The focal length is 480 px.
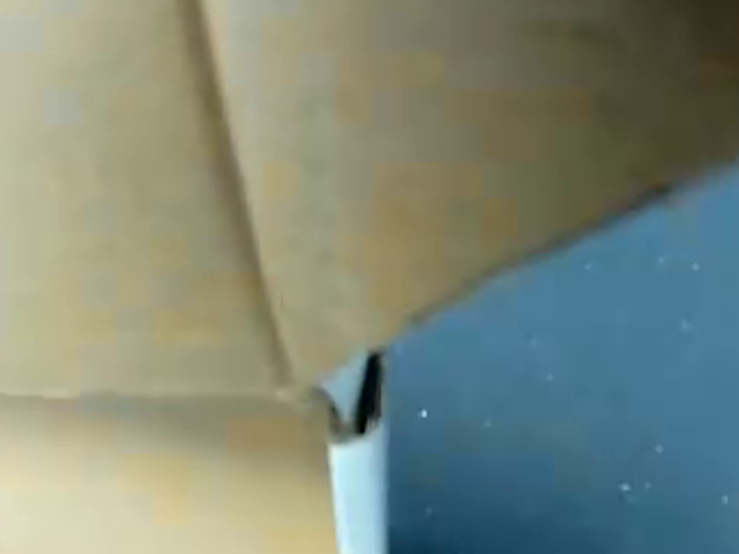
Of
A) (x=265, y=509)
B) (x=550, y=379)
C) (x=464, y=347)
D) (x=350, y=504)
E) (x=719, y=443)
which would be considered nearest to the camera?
(x=350, y=504)

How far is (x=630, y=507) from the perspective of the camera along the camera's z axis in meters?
0.173

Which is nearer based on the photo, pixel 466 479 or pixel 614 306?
pixel 466 479

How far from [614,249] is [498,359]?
0.110 meters

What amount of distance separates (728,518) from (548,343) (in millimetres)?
133

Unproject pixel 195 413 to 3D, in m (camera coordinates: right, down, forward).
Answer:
(-0.038, 0.028, 0.096)

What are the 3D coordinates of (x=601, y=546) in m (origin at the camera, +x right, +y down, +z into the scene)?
(0.104, 0.111, 0.167)

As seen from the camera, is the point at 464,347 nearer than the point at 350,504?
No

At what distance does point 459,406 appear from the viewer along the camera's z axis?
238mm

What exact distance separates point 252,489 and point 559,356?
0.625 feet

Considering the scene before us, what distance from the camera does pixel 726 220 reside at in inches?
10.35

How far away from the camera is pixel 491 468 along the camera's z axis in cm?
21.0

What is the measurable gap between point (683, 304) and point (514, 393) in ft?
0.382

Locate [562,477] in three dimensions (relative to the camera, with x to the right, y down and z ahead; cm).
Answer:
(9.1, 8.8, 19.4)

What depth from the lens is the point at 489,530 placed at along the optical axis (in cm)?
18.9

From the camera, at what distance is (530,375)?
23.7 centimetres

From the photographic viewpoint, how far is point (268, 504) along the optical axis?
0.319 feet

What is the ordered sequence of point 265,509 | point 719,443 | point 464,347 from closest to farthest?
point 265,509 < point 719,443 < point 464,347

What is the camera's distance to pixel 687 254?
10.03 inches

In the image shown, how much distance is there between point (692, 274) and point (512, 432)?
153mm

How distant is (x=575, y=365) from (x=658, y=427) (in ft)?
0.179

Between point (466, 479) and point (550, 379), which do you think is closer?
point (466, 479)

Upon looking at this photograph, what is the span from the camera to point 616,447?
0.638 ft
